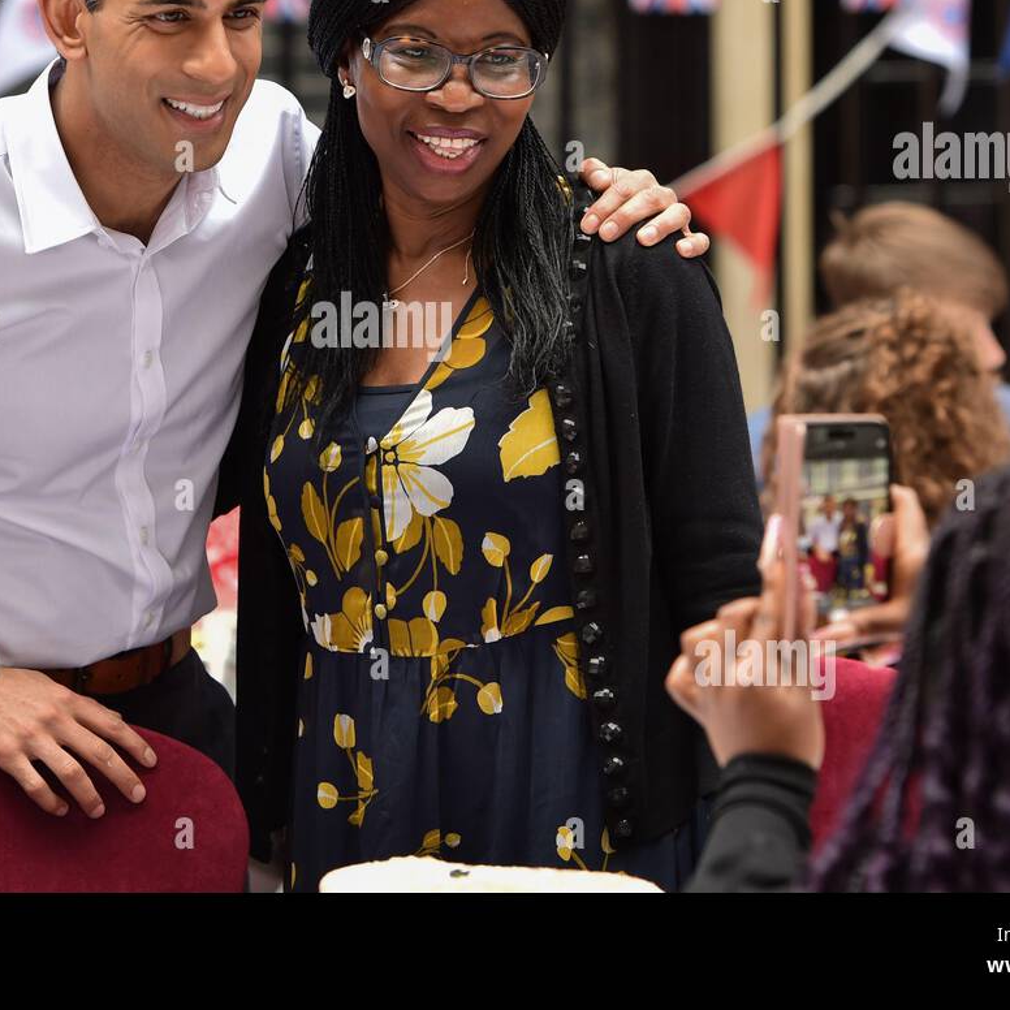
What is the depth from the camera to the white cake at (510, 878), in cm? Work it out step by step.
Opposite edges: (320, 882), (653, 882)
Physical span parallel to the image plane ≈ 34.0 cm
Apparent span = 653 - 320 = 333 px
Focal length ≈ 2050 px
Distance from the camera = focal length · physical span / apparent span = 2050 · 34.0 / 333 = 209.3 cm
